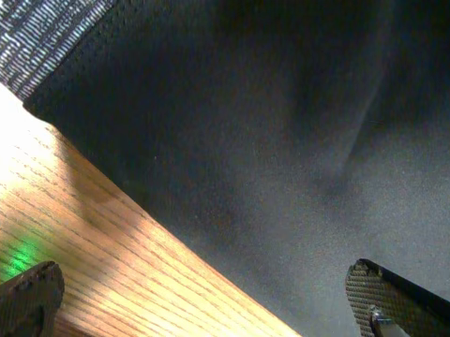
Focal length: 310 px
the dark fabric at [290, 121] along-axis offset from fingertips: 4 centimeters
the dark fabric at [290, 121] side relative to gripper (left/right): right
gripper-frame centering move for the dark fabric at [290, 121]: 3 centimeters right, 4 centimeters up
